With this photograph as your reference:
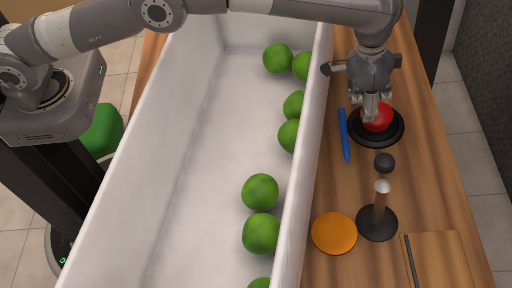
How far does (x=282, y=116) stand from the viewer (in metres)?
1.145

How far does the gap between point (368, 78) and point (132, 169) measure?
498 millimetres

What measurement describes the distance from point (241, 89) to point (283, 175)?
0.307 metres

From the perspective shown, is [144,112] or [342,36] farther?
[342,36]

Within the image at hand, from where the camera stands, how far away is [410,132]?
1.074 m

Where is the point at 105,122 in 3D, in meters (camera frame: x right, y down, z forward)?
(-0.680, -0.097, 1.997)

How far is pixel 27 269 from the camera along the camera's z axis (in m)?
1.811

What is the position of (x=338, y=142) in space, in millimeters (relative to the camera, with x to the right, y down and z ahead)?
(203, -4, 1087)

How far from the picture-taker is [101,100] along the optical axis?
2.326 metres

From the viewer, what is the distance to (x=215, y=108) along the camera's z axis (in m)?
1.194

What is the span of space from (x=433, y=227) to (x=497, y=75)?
3.432ft

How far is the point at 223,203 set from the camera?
102.0 centimetres

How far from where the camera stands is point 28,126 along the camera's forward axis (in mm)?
1013

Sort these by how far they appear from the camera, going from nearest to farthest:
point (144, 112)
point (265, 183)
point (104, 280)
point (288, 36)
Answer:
point (104, 280) < point (144, 112) < point (265, 183) < point (288, 36)

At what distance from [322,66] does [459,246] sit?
458 millimetres

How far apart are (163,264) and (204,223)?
124 millimetres

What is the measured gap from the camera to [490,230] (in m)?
1.634

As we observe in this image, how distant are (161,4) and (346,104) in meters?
0.562

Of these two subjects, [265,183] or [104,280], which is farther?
[265,183]

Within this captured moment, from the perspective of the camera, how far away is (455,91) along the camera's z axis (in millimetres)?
2030

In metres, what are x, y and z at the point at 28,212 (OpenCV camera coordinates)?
(-1.017, 0.306, 1.975)

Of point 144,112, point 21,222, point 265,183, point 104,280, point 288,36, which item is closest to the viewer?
point 104,280

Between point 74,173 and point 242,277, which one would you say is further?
point 74,173
